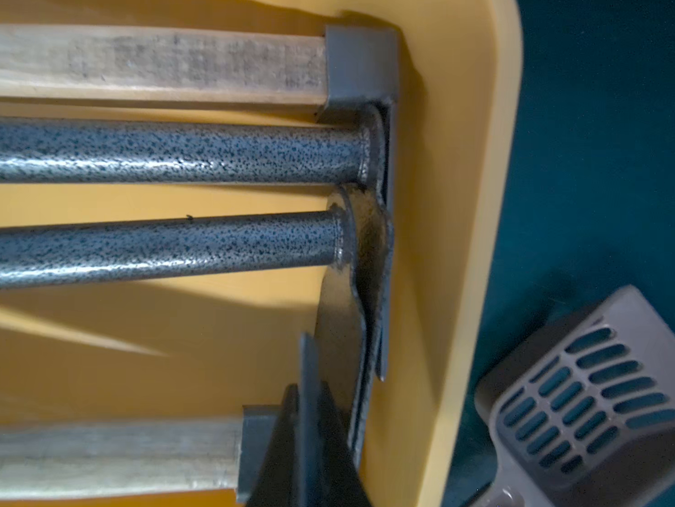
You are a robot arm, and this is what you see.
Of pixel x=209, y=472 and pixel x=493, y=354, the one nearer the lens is pixel x=209, y=472.
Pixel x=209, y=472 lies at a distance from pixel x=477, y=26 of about 169 millimetres.
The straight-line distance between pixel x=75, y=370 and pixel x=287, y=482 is 161 millimetres.
